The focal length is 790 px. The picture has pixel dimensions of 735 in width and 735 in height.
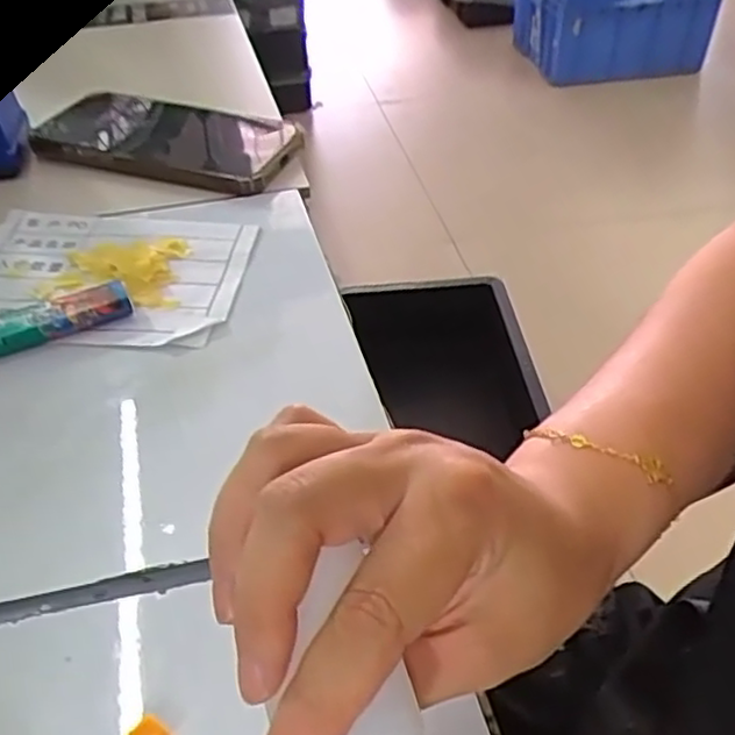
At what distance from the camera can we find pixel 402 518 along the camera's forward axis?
18.1 cm

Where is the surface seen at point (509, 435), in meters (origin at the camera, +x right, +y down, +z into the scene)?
(0.274, 0.131, 1.516)

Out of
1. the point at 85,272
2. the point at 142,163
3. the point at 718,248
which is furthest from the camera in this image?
the point at 142,163

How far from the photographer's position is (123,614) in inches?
10.06

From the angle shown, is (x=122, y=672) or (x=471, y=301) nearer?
(x=122, y=672)

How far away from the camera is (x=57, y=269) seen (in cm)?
40.9

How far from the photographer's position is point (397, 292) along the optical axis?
132.4 centimetres

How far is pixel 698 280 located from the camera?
0.32 meters

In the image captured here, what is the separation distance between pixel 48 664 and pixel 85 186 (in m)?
0.32

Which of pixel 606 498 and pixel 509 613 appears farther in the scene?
pixel 606 498

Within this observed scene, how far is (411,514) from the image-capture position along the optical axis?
0.18 meters

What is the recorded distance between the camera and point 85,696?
9.36 inches

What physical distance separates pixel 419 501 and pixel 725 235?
0.23 m

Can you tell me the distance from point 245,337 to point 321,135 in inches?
92.22

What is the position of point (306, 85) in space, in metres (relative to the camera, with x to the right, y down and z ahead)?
(-0.195, -0.902, 2.520)

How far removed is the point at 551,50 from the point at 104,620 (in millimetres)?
2522

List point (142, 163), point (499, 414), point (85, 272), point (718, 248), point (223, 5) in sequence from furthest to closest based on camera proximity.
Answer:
point (499, 414) > point (223, 5) > point (142, 163) > point (85, 272) > point (718, 248)

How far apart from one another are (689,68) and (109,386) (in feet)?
9.01

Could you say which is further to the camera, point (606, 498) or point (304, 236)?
point (304, 236)

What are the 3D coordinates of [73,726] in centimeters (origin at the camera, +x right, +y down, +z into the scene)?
(-8.6, 10.5, 23.0)

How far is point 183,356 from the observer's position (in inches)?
13.99

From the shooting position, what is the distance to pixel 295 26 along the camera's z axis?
230.7 cm

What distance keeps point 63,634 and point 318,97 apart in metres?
2.48
